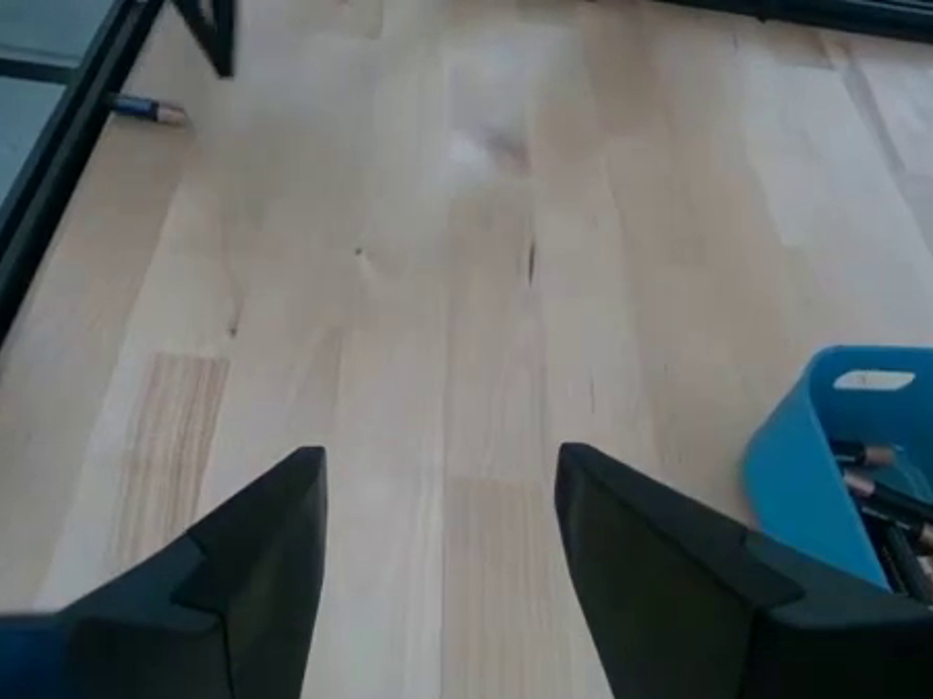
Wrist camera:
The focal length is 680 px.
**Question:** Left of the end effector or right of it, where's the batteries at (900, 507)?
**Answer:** Right, judging by the image.

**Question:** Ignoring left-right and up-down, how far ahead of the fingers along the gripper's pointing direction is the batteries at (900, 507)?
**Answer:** Still 5.5 inches.

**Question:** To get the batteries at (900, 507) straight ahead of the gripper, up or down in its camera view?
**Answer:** Should be down.

